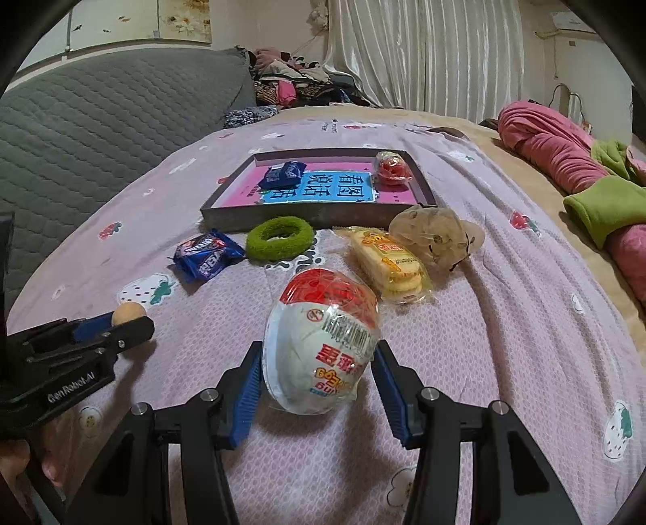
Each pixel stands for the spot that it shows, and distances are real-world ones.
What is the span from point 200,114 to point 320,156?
89.0 cm

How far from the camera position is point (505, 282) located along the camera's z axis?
19.2cm

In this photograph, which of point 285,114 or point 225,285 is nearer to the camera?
point 225,285

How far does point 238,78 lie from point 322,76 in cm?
78.0

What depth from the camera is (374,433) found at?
0.12m

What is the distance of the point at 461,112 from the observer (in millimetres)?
1890

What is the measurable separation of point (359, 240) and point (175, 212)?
31.9cm

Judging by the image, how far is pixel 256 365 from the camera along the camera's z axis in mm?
96

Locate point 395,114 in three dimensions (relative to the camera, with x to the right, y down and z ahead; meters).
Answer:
(0.404, -0.910, 1.072)

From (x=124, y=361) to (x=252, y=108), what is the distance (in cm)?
151.2

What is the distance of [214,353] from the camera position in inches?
6.60

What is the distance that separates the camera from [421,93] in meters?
1.85

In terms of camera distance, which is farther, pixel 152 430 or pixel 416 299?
pixel 416 299

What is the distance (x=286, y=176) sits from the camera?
1.190 ft

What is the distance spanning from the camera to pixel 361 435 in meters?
0.12

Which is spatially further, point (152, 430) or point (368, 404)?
point (368, 404)

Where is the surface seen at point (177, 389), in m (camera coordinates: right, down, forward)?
(-0.103, 0.077, 0.144)

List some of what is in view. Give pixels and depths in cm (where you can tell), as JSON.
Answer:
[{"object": "yellow biscuit pack", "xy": [387, 262], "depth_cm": 18.0}, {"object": "blue snack pack", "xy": [283, 174], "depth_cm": 36.4}, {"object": "green ring", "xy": [279, 236]}, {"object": "translucent round packet", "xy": [436, 234], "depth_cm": 18.5}, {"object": "red wrapped egg", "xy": [391, 169], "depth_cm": 32.9}, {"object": "shallow grey box", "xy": [225, 216], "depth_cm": 29.7}]
